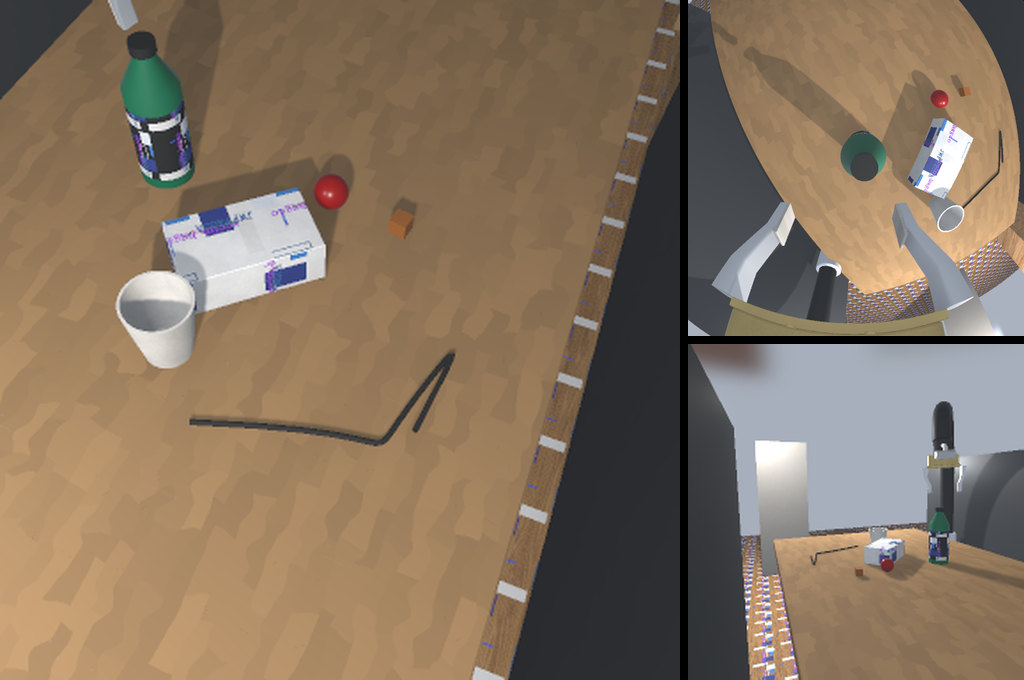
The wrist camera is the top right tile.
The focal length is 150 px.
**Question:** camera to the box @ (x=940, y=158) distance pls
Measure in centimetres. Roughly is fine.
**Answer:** It's about 29 cm away.

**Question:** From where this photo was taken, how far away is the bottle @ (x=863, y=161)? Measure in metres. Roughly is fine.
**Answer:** I'd say 0.16 m.

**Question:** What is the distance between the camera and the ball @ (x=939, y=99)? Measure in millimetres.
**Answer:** I'd estimate 270 mm.

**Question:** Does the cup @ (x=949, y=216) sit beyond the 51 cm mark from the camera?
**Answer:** No

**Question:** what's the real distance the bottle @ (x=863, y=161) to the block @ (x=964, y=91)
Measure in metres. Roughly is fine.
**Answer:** 0.33 m

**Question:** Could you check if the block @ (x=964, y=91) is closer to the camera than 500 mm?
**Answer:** Yes

